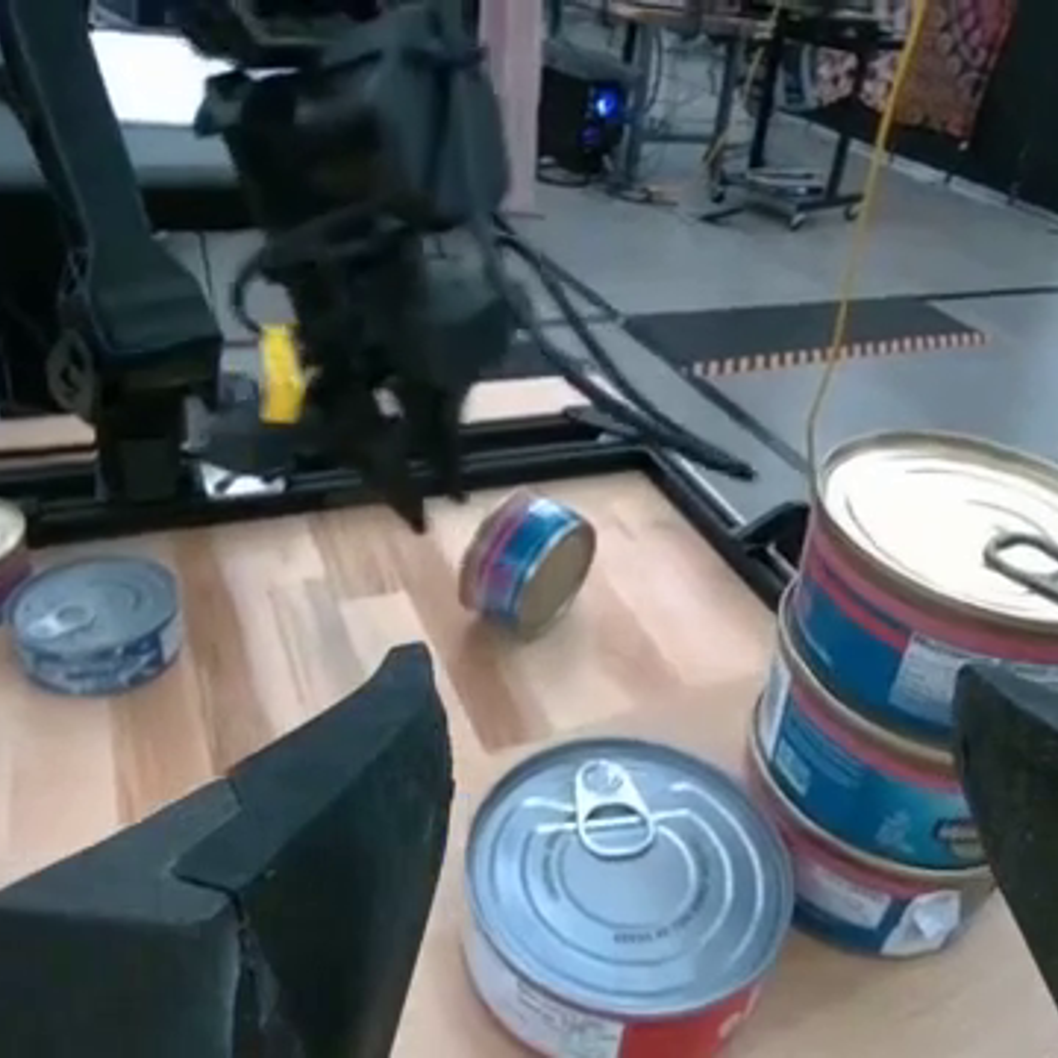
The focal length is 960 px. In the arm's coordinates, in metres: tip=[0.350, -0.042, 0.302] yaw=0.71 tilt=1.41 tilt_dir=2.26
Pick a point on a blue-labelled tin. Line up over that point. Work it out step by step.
Blue-labelled tin: at (868, 780)
Going straight down, the gripper lands: below the picture
Gap right in the picture ≈ 0.060 m
Gap up in the picture ≈ 0.085 m
Picture right, in the arm's axes = (cos(yaw), sin(yaw)) = (cos(0.71), sin(0.71)) = (0.758, 0.652)
Picture up, in the arm's axes = (-sin(yaw), cos(yaw)) = (-0.652, 0.758)
Move = gap right · picture right + gap up · picture up = 0.060 · (0.758, 0.652) + 0.085 · (-0.652, 0.758) = (-0.010, 0.104) m
Target = tip + move = (0.350, -0.042) + (-0.010, 0.104) = (0.340, 0.062) m
Length of the move = √((-0.010)² + 0.104²) = 0.104 m
Lined up before the move (within 0.02 m)? 0.104 ≥ 0.02, so no
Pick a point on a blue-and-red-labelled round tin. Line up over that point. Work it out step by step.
Blue-and-red-labelled round tin: at (980, 562)
Going straight down, the gripper lands: below the picture
Gap right in the picture ≈ 0.076 m
Gap up in the picture ≈ 0.099 m
Picture right, in the arm's axes = (cos(yaw), sin(yaw)) = (cos(0.71), sin(0.71)) = (0.758, 0.652)
Picture up, in the arm's axes = (-sin(yaw), cos(yaw)) = (-0.652, 0.758)
Move = gap right · picture right + gap up · picture up = 0.076 · (0.758, 0.652) + 0.099 · (-0.652, 0.758) = (-0.007, 0.125) m
Target = tip + move = (0.350, -0.042) + (-0.007, 0.125) = (0.343, 0.083) m
Length of the move = √((-0.007)² + 0.125²) = 0.125 m
Lined up before the move (within 0.02 m)? 0.125 ≥ 0.02, so no
